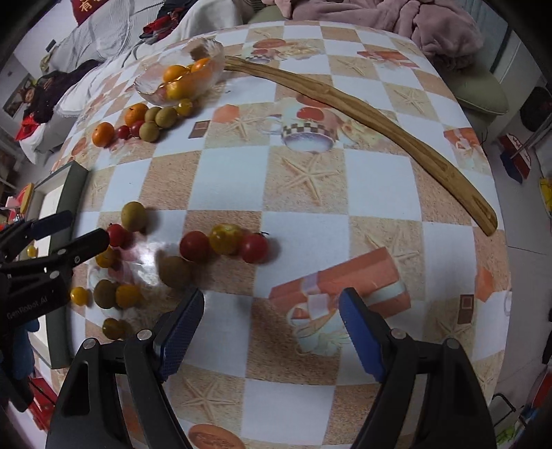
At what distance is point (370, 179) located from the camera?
15.6cm

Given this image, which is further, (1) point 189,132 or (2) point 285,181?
(1) point 189,132

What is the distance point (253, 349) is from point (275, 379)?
28 mm

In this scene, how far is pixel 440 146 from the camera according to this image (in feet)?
0.51

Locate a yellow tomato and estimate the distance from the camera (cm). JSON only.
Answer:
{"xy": [226, 239], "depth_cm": 14.0}

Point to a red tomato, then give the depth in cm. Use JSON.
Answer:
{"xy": [194, 246], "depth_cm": 14.5}

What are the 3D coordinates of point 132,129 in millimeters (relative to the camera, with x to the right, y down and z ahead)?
(-169, -130, 195)

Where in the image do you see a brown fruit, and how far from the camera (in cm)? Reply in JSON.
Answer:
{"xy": [174, 271], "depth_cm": 13.9}

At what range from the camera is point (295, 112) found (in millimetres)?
184

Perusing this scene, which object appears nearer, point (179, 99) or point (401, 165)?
point (401, 165)

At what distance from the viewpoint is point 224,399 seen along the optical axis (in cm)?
12.6

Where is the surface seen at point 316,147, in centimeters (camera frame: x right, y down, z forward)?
(4.0, -7.6, 17.0)

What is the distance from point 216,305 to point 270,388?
2.93 inches

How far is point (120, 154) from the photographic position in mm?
211

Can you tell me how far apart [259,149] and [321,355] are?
0.568ft

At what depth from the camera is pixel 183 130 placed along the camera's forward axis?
0.20m

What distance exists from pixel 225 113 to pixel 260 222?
0.438 ft

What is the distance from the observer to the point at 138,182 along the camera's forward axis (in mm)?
190

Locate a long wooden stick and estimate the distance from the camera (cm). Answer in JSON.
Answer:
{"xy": [362, 111], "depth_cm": 16.5}

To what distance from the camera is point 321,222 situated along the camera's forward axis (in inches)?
6.00

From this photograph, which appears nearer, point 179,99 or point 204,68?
point 204,68
